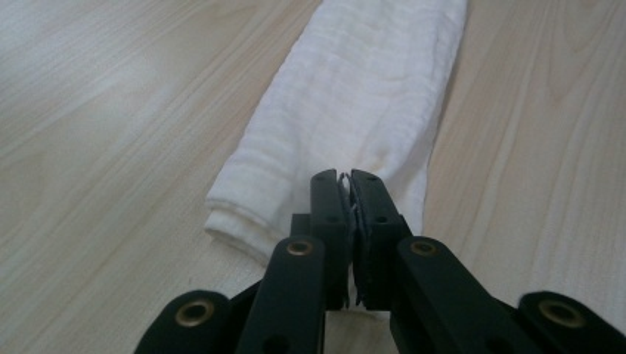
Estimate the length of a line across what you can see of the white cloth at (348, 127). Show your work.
Actual span ~ 7.9 cm
Opposite edges: (257, 109), (432, 145)
Span in the image = sqrt((432 - 257)**2 + (145 - 109)**2) = 179 px
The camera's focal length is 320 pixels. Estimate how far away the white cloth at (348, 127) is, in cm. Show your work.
Depth = focal length * actual span / span in the image = 320 * 7.9 / 179 = 14.1 cm
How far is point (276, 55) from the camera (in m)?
0.168
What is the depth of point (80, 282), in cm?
11.3
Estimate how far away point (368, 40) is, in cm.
17.0
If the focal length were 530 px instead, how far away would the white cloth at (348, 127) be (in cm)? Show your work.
Depth = focal length * actual span / span in the image = 530 * 7.9 / 179 = 23.4 cm
